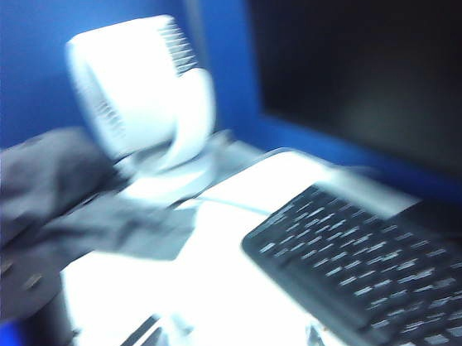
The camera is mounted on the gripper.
Only counting the approach direction, the keyboard near <427, 309> is forward of the fingertip plane by 179 millimetres.
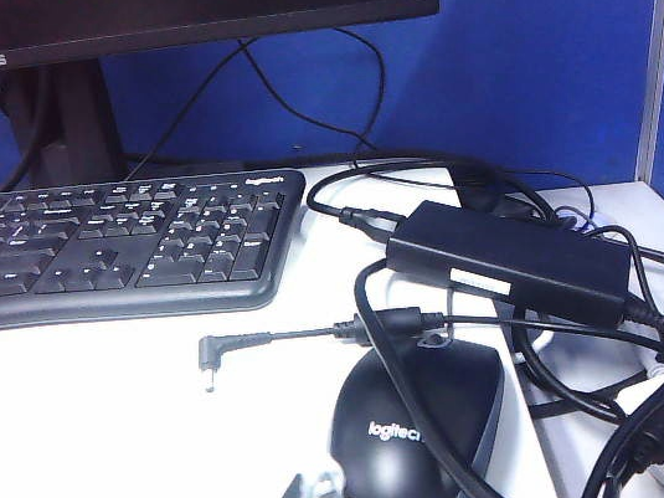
Only counting the approach direction, the keyboard near <184, 244> is forward of the fingertip plane by 258 millimetres.
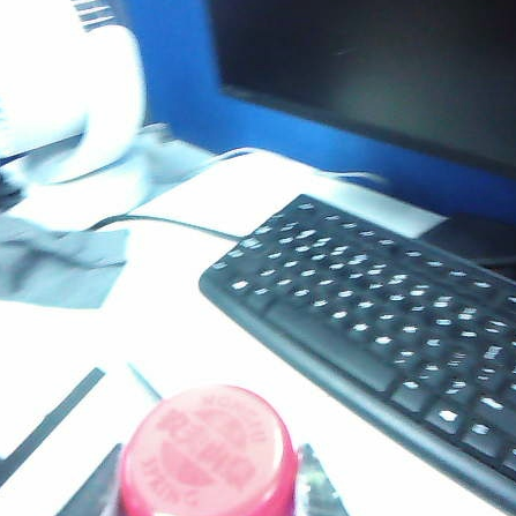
Only counting the approach direction, the dark monitor near <492, 70> is forward of the fingertip plane by 247 millimetres.
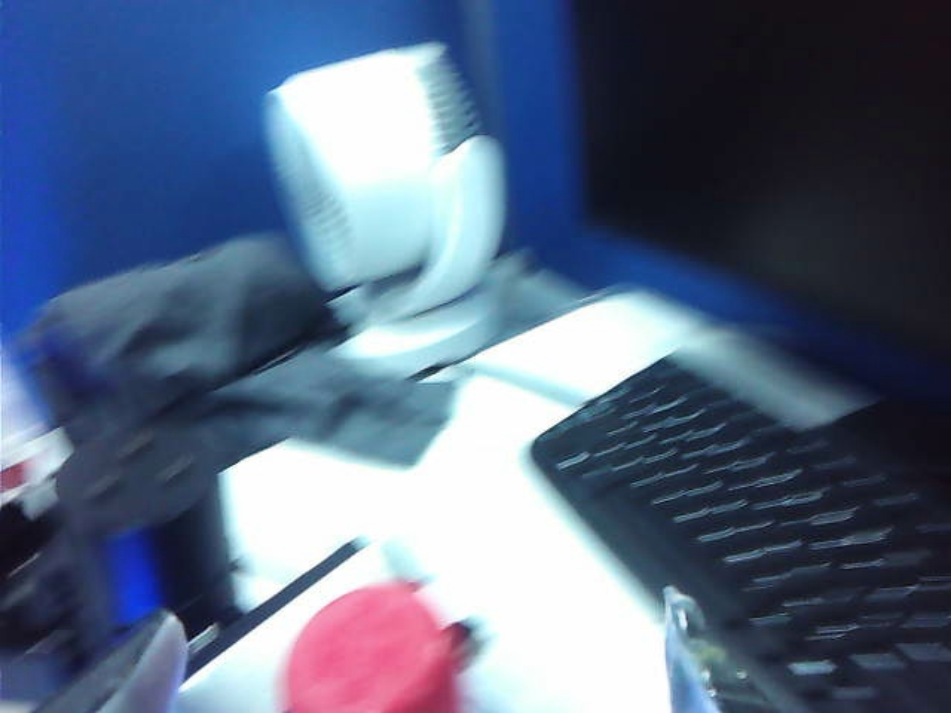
Only counting the approach direction, the keyboard near <807, 542> is forward of the fingertip plane by 200 millimetres.
